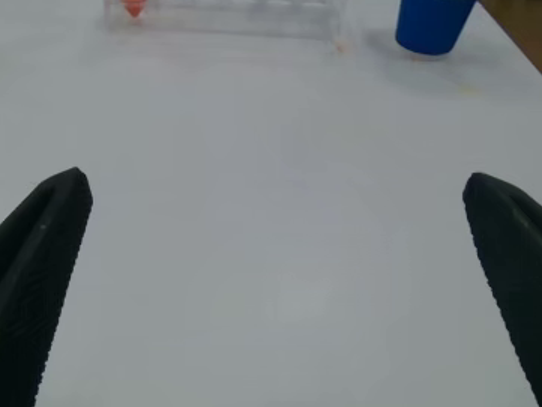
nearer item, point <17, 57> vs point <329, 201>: point <329, 201>
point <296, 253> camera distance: 0.302 m
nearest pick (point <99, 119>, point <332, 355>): point <332, 355>
